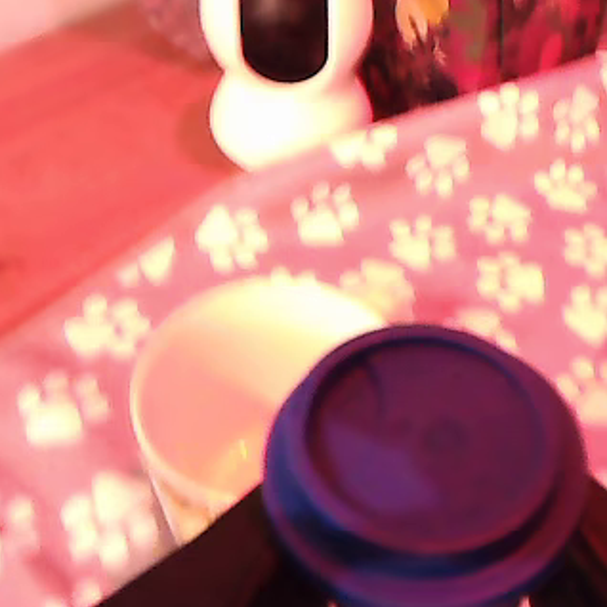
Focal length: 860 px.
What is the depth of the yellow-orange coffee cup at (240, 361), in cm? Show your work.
Physical size ≈ 7.8 cm
Edges: (151, 477), (301, 284)
Apparent size = sqrt((301 - 151)^2 + (477 - 284)^2) = 244 px
Distance from the camera = focal length * physical size / apparent size = 860 * 7.8 / 244 = 27.5 cm
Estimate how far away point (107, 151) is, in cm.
45.2
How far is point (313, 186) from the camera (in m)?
0.404
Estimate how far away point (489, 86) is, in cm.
42.7
